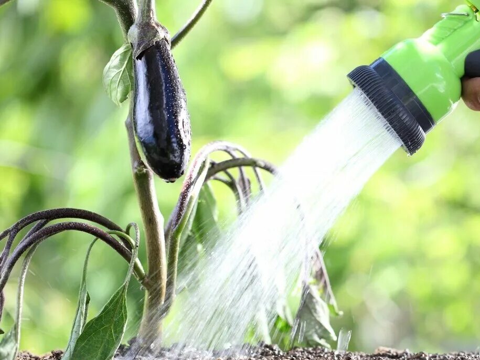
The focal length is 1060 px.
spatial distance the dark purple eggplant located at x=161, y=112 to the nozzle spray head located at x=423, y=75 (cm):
16.5
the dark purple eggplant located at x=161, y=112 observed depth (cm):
54.6
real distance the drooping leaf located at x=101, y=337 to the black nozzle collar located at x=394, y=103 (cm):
21.5
